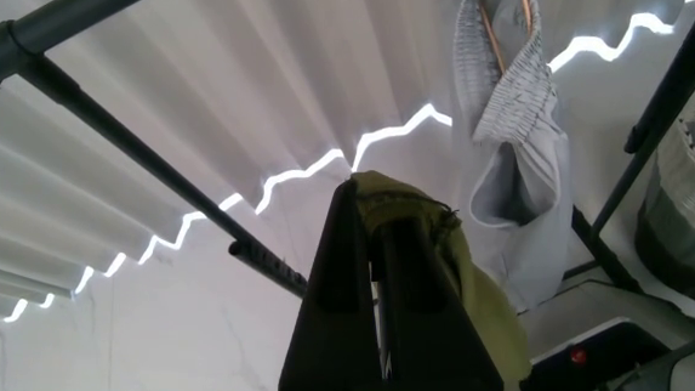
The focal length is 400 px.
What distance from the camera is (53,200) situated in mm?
1198

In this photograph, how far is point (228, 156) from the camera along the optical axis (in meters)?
1.368

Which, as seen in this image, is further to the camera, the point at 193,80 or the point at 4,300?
the point at 4,300

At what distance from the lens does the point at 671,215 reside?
87.4 cm

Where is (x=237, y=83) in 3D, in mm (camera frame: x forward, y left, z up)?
(1148, 324, 330)

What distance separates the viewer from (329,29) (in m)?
1.104

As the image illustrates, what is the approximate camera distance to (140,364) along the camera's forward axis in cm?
136.9

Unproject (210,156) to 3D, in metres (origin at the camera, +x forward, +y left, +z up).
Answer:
(1.302, 0.459, 0.132)

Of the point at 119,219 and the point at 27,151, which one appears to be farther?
the point at 119,219

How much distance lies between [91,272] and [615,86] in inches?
83.93

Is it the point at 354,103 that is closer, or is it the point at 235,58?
the point at 235,58

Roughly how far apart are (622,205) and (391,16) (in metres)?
0.875

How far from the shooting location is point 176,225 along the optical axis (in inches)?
61.71

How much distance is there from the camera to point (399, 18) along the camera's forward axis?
3.793 ft

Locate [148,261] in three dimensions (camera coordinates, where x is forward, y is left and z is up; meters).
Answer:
(1.566, 0.812, -0.271)

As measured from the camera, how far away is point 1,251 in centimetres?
129.7

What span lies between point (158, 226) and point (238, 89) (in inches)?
27.28

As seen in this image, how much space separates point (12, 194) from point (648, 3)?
2.178 metres

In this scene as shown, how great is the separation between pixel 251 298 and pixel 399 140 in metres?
0.803

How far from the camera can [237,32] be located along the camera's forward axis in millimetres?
1016

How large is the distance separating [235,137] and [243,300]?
22.60 inches
